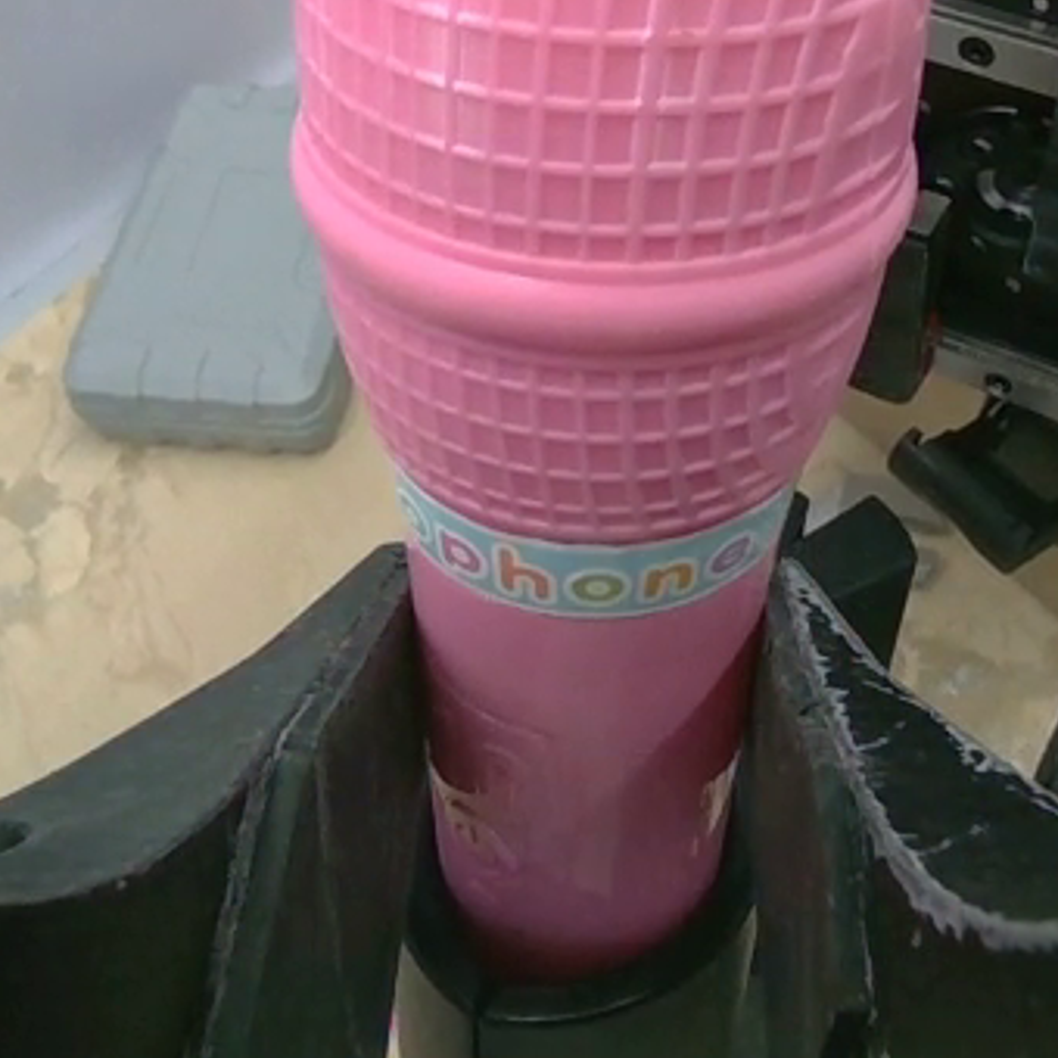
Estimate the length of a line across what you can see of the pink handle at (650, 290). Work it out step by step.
Actual size ≈ 4.0 cm
Opposite edges: (328, 290), (879, 290)
Apparent size = 879 − 328 = 551 px
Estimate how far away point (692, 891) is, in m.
0.149
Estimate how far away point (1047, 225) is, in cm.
22.0
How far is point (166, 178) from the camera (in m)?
0.643
